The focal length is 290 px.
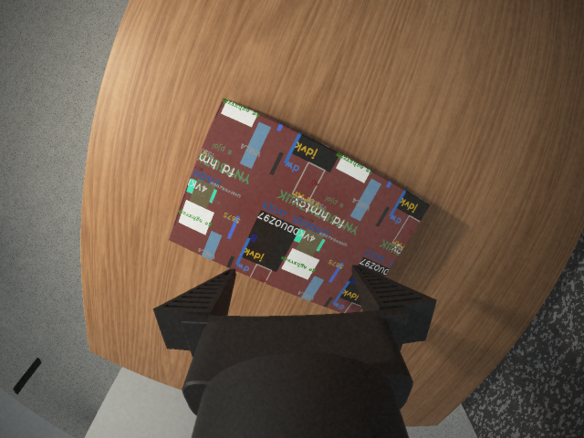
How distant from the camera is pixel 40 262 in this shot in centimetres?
134.3

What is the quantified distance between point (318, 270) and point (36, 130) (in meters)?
1.731

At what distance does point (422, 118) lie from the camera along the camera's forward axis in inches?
8.42

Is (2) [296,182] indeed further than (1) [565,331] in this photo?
No

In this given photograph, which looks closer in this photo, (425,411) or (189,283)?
(189,283)

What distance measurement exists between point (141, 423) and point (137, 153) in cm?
51.3

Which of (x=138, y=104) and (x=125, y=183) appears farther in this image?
(x=125, y=183)

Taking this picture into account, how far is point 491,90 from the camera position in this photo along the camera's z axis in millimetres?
202

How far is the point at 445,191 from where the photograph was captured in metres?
0.236

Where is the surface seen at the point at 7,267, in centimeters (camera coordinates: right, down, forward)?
(-215.1, 36.9, 137.0)

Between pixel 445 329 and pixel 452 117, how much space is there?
0.242 metres

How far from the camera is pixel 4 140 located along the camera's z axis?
41.96 inches

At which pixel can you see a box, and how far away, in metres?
[291, 210], 0.207 metres

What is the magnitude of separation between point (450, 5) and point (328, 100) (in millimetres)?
152

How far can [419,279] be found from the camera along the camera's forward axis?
0.267 meters

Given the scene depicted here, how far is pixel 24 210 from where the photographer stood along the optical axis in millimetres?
1221

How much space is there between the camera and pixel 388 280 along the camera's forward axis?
0.144m

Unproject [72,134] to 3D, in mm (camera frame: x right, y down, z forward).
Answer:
(-1100, -423, 1092)
